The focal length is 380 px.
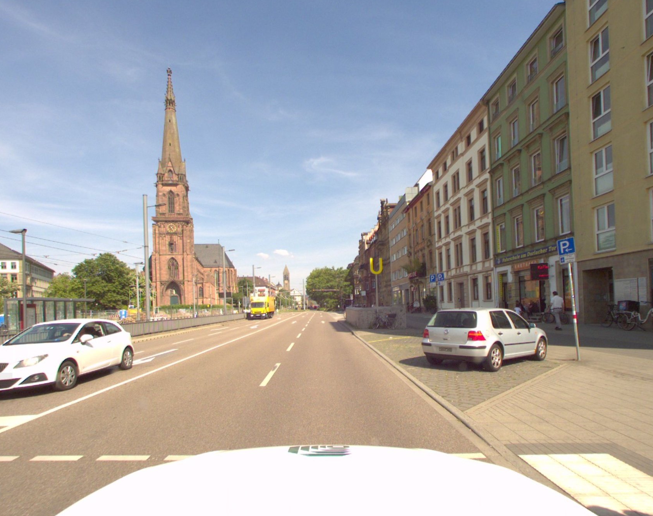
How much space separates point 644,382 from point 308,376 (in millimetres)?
6301

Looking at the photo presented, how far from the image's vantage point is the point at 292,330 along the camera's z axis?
2438 centimetres

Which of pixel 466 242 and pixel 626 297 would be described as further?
pixel 466 242

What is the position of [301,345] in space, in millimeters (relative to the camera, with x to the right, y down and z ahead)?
(-1019, 3411, 14436)

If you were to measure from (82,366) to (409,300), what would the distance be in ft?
168

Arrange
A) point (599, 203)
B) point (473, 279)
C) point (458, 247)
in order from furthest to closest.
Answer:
point (458, 247)
point (473, 279)
point (599, 203)

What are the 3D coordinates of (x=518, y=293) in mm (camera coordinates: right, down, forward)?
(13193, 2529, 26373)

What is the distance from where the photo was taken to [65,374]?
7.05 metres

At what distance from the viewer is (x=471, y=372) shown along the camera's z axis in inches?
315

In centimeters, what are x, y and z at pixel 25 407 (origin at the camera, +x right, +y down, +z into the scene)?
(-481, 235, 560)

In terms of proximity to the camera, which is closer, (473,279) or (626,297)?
(626,297)

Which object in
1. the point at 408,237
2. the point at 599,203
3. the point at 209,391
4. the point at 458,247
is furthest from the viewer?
the point at 408,237

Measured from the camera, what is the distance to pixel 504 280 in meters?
28.6

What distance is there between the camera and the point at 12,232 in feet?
45.4

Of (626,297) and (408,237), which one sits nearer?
(626,297)

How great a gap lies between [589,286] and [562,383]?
15.8 metres

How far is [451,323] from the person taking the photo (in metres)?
9.26

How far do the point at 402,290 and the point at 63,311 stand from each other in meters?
46.4

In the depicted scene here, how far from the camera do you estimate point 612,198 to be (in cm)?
1801

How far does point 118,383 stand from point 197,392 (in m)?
2.22

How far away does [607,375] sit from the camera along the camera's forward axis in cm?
753

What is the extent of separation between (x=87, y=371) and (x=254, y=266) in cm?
5666

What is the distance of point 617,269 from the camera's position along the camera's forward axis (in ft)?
57.9
